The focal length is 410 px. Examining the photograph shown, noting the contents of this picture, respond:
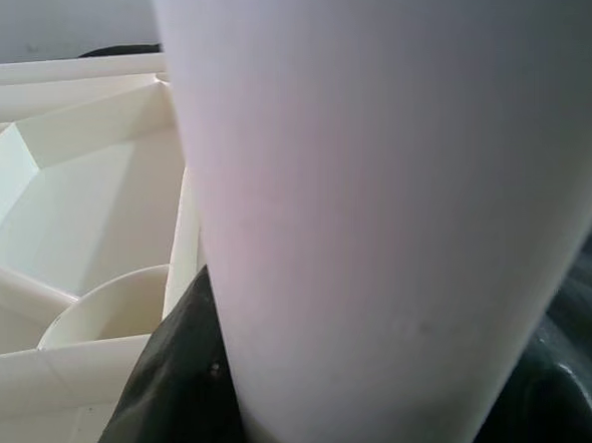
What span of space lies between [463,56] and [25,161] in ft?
0.848

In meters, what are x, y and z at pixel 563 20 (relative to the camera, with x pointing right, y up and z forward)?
(0.025, 0.019, 0.036)

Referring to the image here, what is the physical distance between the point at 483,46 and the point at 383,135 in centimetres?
1.3

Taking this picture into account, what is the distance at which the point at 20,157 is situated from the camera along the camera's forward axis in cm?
23.1

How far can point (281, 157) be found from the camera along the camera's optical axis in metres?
0.047

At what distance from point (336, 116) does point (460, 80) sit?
0.042 ft

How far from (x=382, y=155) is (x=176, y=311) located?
0.043 metres

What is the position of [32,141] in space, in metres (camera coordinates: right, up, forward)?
(-0.155, 0.047, 0.239)

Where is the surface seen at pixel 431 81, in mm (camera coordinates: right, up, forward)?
(14, 14, 40)

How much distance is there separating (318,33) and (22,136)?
260 millimetres

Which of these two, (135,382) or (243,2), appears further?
(135,382)

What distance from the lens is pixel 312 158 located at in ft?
0.152

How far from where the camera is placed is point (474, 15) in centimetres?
3.7

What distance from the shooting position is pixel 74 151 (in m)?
0.240

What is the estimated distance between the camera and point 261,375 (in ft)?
0.188

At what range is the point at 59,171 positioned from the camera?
230 mm

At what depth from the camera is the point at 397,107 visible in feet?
0.137

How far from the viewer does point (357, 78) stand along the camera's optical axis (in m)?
0.041

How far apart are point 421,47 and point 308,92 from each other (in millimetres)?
12
